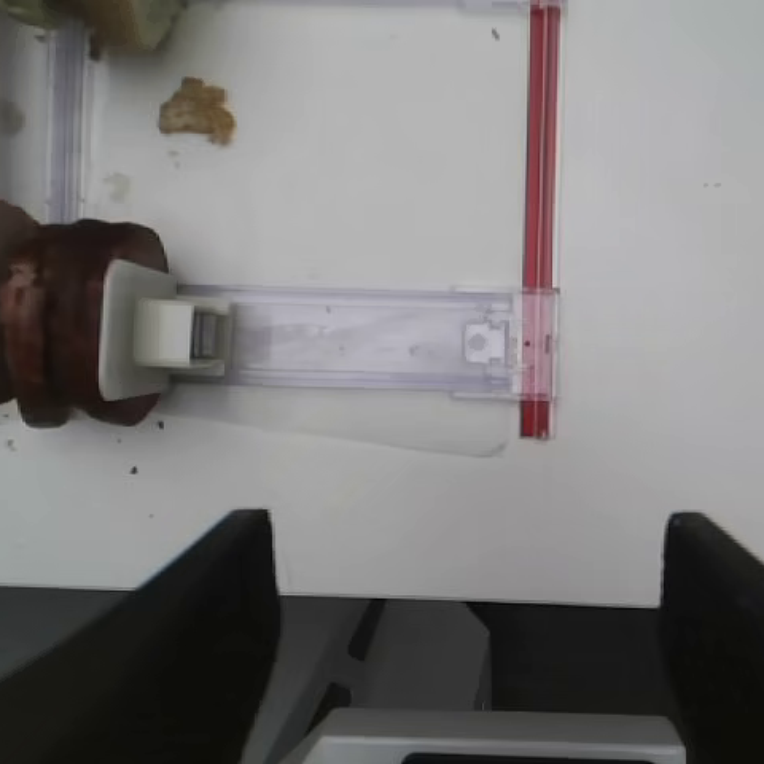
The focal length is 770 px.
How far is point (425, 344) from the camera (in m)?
0.27
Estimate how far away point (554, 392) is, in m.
0.27
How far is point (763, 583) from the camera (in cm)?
9.3
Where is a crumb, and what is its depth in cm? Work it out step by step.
Pixel: (196, 110)
Edges: (166, 103), (233, 116)
Span in pixels = sqrt((233 - 166)**2 + (116 - 103)**2) = 68 px
Physical span ~ 2.4 cm
Depth = focal length * physical span / span in pixels = 770 * 2.4 / 68 = 27.2 cm
